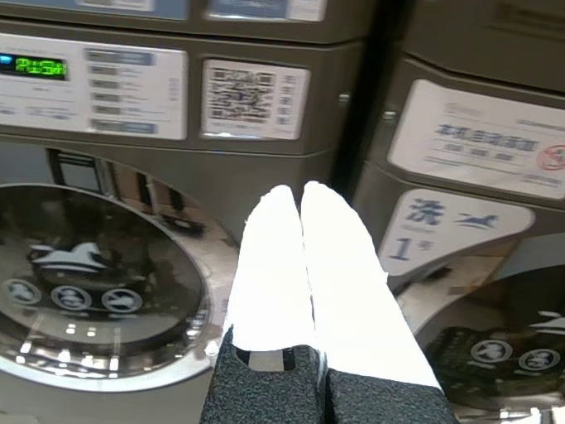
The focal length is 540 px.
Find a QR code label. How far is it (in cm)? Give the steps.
Pixel: (254, 93)
Endpoints: (203, 97), (302, 104)
Size in pixels = sqrt((302 - 203)^2 + (104 - 97)^2) = 99 px
Physical size ≈ 10.1 cm
Depth = focal length * physical size / size in pixels = 540 * 10.1 / 99 = 55.1 cm
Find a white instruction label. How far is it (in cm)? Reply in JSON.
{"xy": [507, 145], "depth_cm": 54.1}
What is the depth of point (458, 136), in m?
0.542
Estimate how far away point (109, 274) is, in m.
0.767
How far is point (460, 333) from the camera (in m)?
0.779
